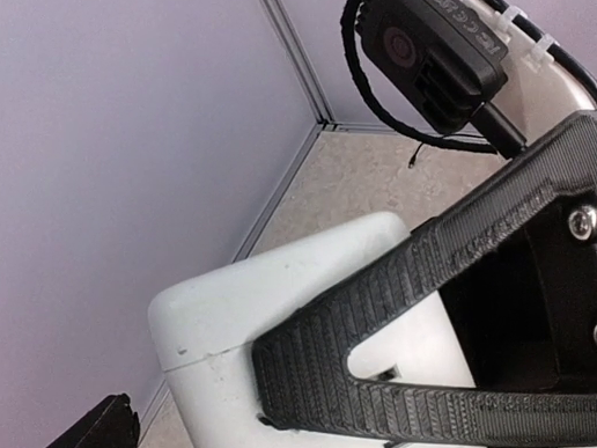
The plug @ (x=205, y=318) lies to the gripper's left.
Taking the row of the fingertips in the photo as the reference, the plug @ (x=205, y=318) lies above it.
